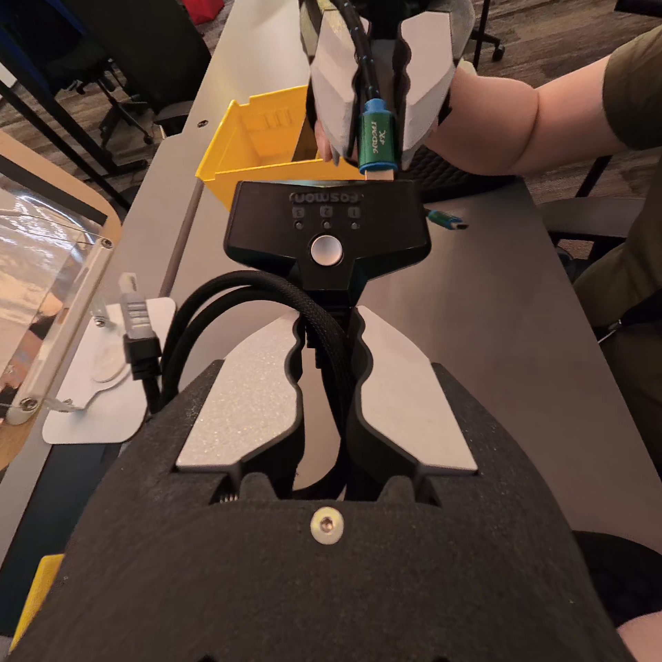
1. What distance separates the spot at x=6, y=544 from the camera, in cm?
34.0
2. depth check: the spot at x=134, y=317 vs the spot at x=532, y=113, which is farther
spot at x=532, y=113
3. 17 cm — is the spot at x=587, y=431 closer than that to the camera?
No.
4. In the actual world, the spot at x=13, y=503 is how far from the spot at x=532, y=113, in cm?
81.8
